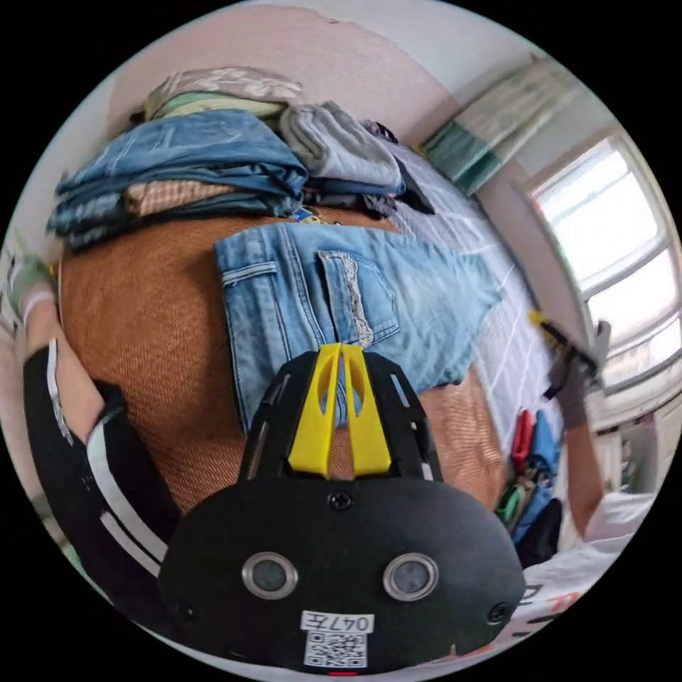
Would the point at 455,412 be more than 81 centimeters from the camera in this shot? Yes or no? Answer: No
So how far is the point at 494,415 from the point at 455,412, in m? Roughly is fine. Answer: The distance is about 0.33 meters.
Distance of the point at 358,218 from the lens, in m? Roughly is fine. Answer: It's about 0.57 meters away.
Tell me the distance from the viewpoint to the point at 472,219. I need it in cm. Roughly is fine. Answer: Maybe 140 centimeters.
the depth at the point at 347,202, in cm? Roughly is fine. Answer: 54 centimeters, roughly.
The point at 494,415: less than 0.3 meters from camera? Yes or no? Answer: No
